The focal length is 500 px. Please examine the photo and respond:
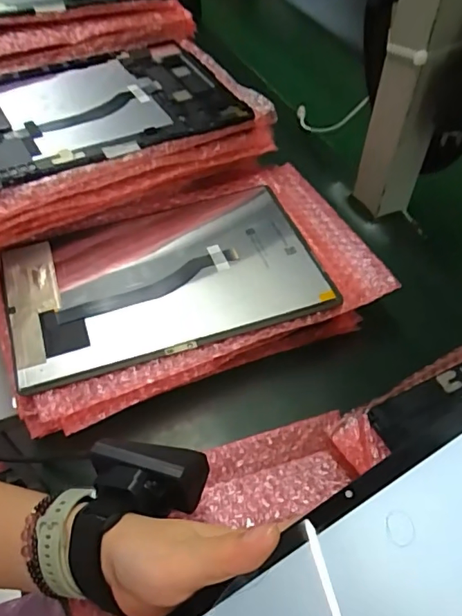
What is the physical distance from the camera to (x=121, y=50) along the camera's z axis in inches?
21.55

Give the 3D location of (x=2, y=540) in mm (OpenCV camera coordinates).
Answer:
(-135, 137, 276)

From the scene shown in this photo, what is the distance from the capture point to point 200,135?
1.531ft

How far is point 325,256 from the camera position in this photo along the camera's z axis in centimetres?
44.0

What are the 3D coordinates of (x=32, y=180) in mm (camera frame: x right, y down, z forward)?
(-156, -98, 410)

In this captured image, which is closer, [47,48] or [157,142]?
[157,142]

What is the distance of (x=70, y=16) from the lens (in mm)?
533

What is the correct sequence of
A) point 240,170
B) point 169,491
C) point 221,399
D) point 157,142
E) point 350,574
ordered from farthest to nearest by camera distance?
point 240,170
point 157,142
point 221,399
point 169,491
point 350,574

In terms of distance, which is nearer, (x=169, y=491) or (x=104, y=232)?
(x=169, y=491)

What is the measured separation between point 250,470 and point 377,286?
6.94 inches

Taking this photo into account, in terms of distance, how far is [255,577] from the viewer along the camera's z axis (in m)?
0.20

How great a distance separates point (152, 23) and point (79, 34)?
0.08m

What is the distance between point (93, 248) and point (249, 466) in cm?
25.3

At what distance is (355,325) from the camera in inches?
16.48

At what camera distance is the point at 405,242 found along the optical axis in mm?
518

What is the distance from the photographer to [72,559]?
0.26 meters

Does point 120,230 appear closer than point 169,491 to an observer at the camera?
No

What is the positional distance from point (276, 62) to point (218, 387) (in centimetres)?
64.0

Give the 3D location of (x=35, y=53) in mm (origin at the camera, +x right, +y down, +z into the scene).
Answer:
(-190, -242, 523)

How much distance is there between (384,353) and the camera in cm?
43.3

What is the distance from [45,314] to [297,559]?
0.28 metres

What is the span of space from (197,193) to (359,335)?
0.20m

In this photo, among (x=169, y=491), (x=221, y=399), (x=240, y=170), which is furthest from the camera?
(x=240, y=170)
